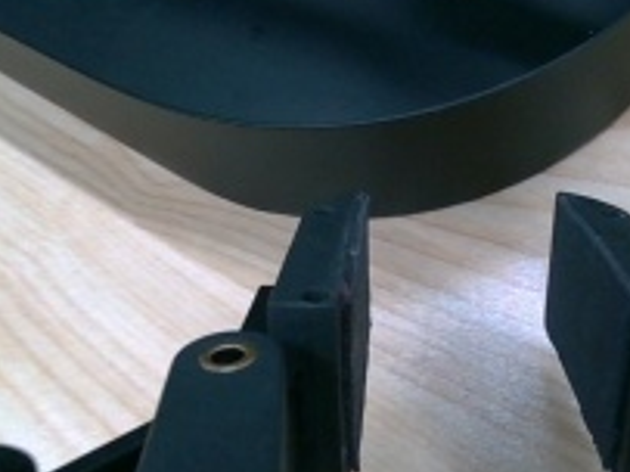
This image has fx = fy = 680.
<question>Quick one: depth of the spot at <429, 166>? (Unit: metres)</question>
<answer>0.122</answer>
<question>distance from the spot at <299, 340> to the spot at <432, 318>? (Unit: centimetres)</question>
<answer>5.6</answer>
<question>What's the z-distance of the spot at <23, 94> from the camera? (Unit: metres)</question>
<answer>0.188</answer>
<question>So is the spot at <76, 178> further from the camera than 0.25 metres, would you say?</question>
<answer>no</answer>
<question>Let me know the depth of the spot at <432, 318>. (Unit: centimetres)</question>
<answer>12.5</answer>
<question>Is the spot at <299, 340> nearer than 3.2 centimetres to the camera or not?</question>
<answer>no</answer>
